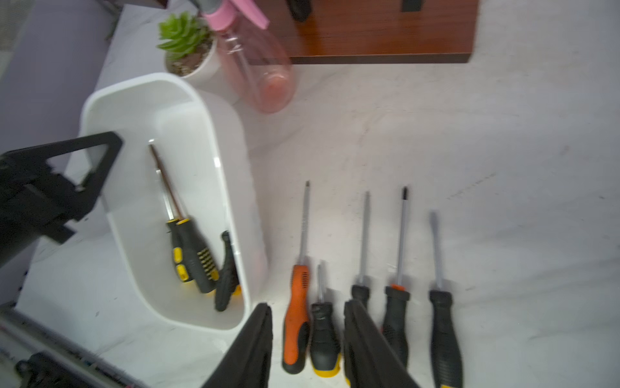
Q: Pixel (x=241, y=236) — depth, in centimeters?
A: Somewhere near 20.5 centimeters.
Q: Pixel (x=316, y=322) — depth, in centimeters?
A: Somewhere near 23.2 centimeters.
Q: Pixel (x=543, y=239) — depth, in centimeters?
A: Somewhere near 20.6 centimeters.
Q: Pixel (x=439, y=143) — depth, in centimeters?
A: Somewhere near 25.5 centimeters.
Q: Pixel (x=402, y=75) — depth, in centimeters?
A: Somewhere near 28.7 centimeters.
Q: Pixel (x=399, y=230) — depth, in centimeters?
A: Somewhere near 24.8 centimeters.
